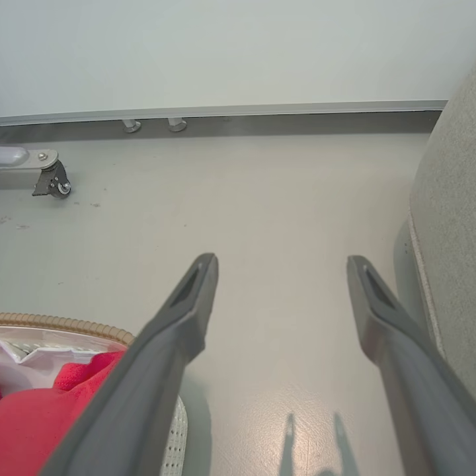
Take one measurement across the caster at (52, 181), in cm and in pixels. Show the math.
Actual span ≈ 5.8 cm
Opposite edges: (51, 195), (54, 162)
Span in pixels = √((54 − 51)² + (195 − 162)²) = 33 px
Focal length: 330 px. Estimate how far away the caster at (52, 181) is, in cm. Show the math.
Depth = focal length × actual span / span in pixels = 330 × 5.8 / 33 = 58.0 cm
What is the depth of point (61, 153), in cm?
68.1
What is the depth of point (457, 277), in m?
0.242
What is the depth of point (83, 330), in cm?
28.1
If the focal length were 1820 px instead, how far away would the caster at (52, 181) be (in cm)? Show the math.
Depth = focal length × actual span / span in pixels = 1820 × 5.8 / 33 = 319.9 cm
